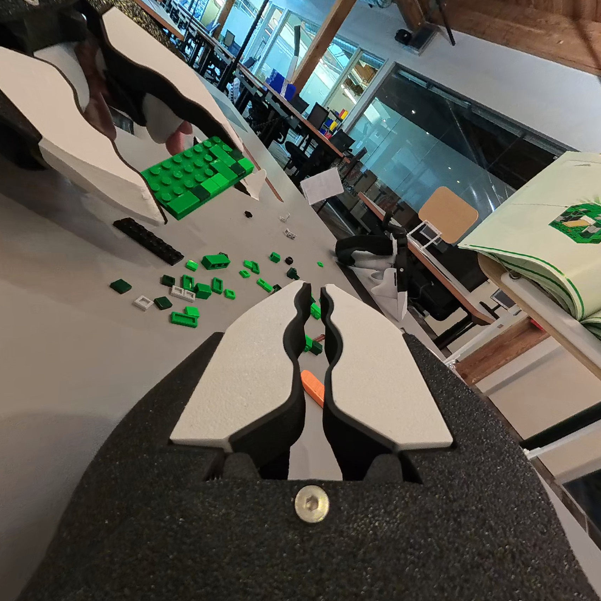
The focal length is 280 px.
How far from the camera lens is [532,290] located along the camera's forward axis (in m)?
0.31

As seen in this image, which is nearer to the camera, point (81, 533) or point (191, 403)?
point (81, 533)

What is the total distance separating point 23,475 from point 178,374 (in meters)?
0.07

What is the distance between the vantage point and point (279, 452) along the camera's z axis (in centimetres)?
7.4

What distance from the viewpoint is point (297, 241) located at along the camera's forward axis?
44.7cm

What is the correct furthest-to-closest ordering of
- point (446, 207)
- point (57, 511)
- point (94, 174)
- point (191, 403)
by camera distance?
point (446, 207)
point (94, 174)
point (57, 511)
point (191, 403)

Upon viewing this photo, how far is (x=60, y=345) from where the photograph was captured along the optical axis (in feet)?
0.45

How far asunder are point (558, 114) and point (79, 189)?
469.6 cm

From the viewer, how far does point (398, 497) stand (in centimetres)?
4.8

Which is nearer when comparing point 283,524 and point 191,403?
point 283,524

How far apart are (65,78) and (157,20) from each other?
2726 millimetres

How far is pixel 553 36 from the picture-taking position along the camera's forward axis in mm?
3217

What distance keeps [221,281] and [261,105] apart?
455.2cm

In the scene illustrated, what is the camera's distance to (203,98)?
18.2cm

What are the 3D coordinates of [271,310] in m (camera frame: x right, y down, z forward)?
(-0.011, 0.004, 0.106)

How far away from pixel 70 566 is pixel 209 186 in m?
0.17

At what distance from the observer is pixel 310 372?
0.770 ft

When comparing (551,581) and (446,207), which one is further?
(446,207)

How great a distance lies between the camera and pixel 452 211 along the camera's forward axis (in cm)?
173.8

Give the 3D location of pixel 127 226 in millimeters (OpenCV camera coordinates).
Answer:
(-125, -53, 216)

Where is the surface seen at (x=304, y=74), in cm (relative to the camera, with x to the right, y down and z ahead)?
(7.4, -348.0, 451.0)

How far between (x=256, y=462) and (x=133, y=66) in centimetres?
21.1

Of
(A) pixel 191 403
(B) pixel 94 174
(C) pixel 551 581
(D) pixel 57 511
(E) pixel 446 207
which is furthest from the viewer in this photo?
(E) pixel 446 207
